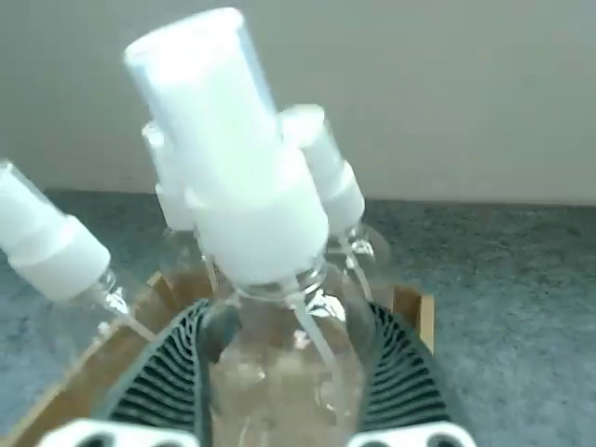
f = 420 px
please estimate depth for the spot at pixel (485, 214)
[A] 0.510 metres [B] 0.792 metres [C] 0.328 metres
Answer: C
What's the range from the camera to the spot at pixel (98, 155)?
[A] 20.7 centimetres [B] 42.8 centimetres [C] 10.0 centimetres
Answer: B
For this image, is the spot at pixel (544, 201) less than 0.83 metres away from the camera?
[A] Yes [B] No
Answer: A
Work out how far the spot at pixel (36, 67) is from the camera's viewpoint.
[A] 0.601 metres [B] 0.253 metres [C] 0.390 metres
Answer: C
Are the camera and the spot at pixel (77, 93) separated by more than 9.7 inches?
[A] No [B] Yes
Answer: B
